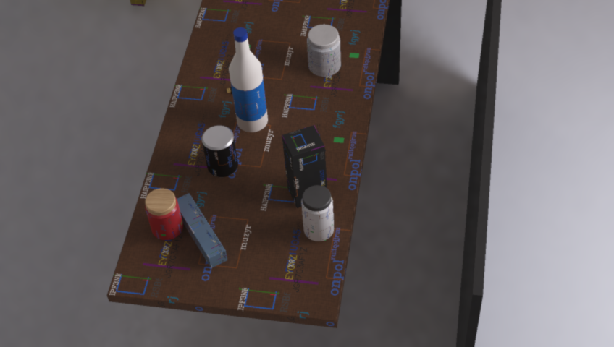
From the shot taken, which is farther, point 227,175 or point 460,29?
point 460,29

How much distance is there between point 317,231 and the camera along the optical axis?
2241 millimetres

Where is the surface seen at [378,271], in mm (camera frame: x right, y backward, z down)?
(210, -3002, 289)

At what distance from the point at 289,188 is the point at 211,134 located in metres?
0.218

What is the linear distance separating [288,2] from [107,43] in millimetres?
1108

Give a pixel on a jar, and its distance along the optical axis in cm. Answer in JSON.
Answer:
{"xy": [324, 50], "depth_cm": 251.0}

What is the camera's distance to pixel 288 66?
8.579 ft

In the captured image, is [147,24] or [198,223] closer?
[198,223]

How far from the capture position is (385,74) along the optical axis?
3.426 m

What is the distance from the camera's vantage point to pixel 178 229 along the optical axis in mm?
2287

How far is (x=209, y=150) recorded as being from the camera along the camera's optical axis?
2324 mm

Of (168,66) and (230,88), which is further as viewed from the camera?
(168,66)

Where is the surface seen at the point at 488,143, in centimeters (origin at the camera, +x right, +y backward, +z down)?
(39.0, -219.1, -6.5)

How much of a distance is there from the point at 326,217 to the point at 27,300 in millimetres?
1206

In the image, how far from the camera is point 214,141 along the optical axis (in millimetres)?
2329

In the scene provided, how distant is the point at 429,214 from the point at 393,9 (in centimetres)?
65.1

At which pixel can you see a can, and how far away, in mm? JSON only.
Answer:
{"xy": [220, 151], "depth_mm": 2323}

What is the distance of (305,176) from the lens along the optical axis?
2259mm

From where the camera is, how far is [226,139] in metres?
2.331
